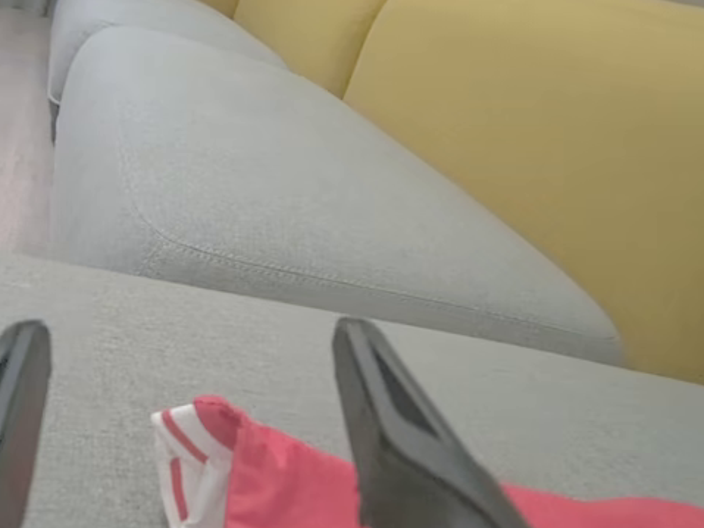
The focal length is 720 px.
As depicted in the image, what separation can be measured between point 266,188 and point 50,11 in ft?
10.111

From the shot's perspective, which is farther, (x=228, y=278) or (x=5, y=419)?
(x=228, y=278)

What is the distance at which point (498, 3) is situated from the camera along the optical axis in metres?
1.284

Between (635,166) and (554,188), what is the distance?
121 mm

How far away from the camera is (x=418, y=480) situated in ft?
0.266

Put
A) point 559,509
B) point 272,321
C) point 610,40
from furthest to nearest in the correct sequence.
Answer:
point 610,40 > point 272,321 > point 559,509

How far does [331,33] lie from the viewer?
1816 millimetres

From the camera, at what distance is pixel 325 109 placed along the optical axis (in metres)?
1.231

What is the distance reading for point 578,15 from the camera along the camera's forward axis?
111.8 cm

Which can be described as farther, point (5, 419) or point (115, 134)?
point (115, 134)

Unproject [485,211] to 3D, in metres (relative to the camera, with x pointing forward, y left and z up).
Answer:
(1.042, -0.175, 0.071)

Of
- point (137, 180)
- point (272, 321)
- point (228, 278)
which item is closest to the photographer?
point (272, 321)

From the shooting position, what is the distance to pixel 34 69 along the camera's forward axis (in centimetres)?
226.5

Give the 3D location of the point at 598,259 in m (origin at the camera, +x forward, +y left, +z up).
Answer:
(0.937, -0.285, 0.004)

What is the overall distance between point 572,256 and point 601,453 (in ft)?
1.949

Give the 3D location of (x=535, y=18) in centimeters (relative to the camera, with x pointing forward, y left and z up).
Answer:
(118.9, -27.1, 37.5)

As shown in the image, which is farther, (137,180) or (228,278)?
(137,180)

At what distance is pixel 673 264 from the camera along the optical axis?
0.854m

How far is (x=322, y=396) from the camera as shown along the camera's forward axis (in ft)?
1.135

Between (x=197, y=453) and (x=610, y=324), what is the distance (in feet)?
2.250

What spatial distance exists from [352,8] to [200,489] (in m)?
1.671

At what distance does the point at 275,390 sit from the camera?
0.333m

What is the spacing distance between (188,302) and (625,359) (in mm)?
612
